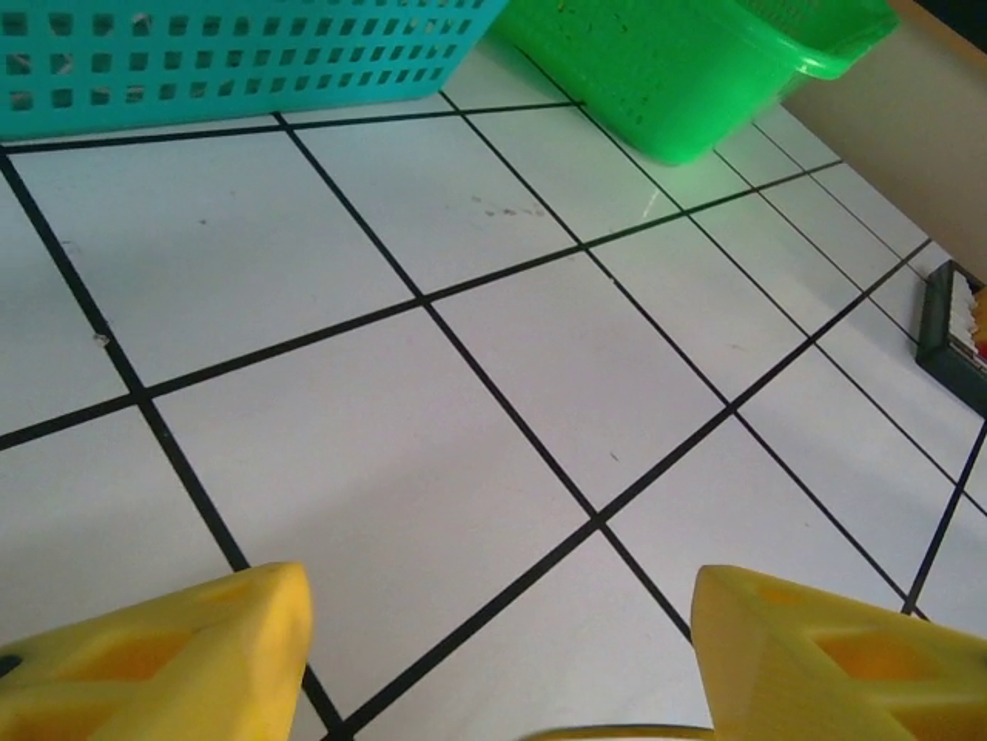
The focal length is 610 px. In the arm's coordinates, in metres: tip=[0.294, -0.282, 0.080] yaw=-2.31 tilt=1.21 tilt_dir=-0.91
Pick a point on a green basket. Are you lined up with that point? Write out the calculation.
Green basket: pixel (673, 73)
Going straight down, the gripper lands at: (374, 698)
Offset right in the image ~ 0.106 m
Offset up in the image ~ 0.297 m
Image right, in the arm's axes = (cos(yaw), sin(yaw)) = (cos(-2.31), sin(-2.31)) = (-0.674, -0.739)
Image up, in the arm's axes = (-sin(yaw), cos(yaw)) = (0.739, -0.674)
Move = offset right * image right + offset up * image up = 0.106 * (-0.674, -0.739) + 0.297 * (0.739, -0.674) = (0.148, -0.279) m
Target = tip + move = (0.294, -0.282) + (0.148, -0.279) = (0.442, -0.561) m
Distance to move = sqrt(0.148**2 + (-0.279)**2) = 0.316 m
Lined up (within 0.02 m)? 0.316 >= 0.02, so no
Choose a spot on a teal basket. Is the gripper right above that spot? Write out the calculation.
Teal basket: pixel (97, 65)
Going straight down, the gripper lands at: (374, 698)
Offset right in the image ~ -0.117 m
Offset up in the image ~ 0.155 m
Image right, in the arm's axes = (cos(yaw), sin(yaw)) = (cos(-2.31), sin(-2.31)) = (-0.674, -0.739)
Image up, in the arm's axes = (-sin(yaw), cos(yaw)) = (0.739, -0.674)
Move = offset right * image right + offset up * image up = -0.117 * (-0.674, -0.739) + 0.155 * (0.739, -0.674) = (0.193, -0.018) m
Target = tip + move = (0.294, -0.282) + (0.193, -0.018) = (0.487, -0.300) m
Distance to move = sqrt(0.193**2 + (-0.018)**2) = 0.194 m
Lined up (within 0.02 m)? 0.194 >= 0.02, so no
